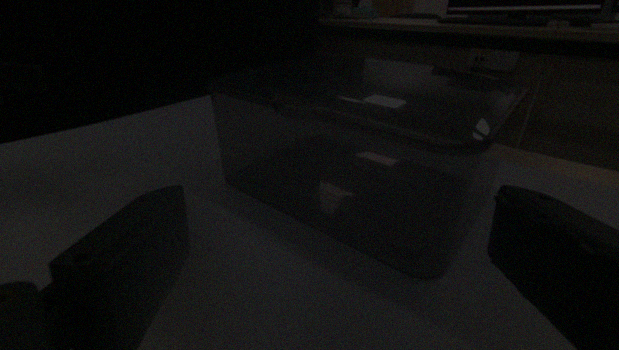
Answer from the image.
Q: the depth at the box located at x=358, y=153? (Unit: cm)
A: 20.2 cm.
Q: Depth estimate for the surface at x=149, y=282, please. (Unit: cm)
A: 7.1 cm.
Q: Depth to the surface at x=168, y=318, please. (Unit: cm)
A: 18.9 cm.
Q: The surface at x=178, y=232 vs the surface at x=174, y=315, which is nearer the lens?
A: The surface at x=178, y=232.
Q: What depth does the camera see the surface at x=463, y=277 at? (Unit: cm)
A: 21.3 cm.
